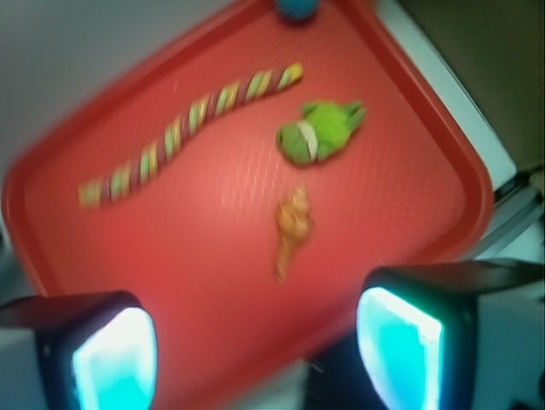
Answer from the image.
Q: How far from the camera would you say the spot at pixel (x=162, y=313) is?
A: Somewhere near 26 centimetres.
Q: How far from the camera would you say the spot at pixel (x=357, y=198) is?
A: Somewhere near 25 centimetres.
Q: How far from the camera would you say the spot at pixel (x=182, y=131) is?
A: Somewhere near 26 centimetres.
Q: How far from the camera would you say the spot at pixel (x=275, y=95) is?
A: Somewhere near 26 centimetres.
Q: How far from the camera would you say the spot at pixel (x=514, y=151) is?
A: Somewhere near 23 centimetres.
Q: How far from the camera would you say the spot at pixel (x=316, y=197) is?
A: Somewhere near 25 centimetres.
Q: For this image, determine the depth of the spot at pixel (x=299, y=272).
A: Depth: 25 centimetres.
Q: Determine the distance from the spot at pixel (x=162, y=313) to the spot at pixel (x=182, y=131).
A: That's roughly 17 centimetres.
